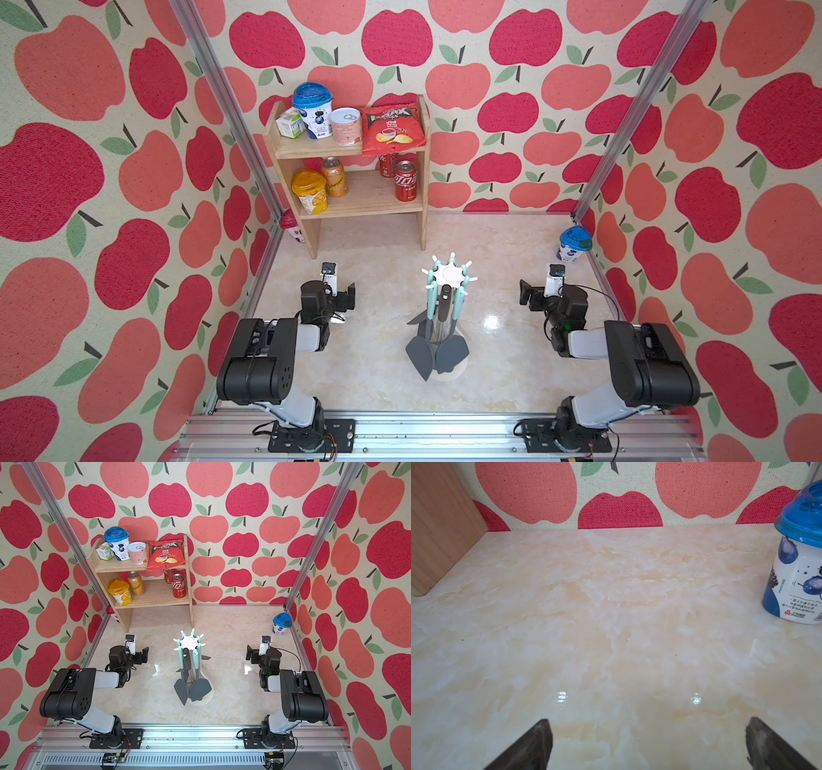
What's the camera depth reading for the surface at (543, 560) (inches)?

From where the picture was taken, the surface at (543, 560) is about 14.0 inches away.

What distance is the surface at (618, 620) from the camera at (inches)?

The range from the camera to the surface at (618, 620) is 9.6 inches.

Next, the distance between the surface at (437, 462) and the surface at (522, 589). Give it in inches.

A string stretched from the surface at (437, 462) to the surface at (522, 589) would measure 9.8 inches.

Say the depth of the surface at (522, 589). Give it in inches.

The surface at (522, 589) lies at roughly 12.2 inches from the camera.

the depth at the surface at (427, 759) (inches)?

The z-distance from the camera to the surface at (427, 759) is 7.1 inches.

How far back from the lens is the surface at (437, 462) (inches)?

Along the camera's viewing axis, the surface at (437, 462) is 14.5 inches out.

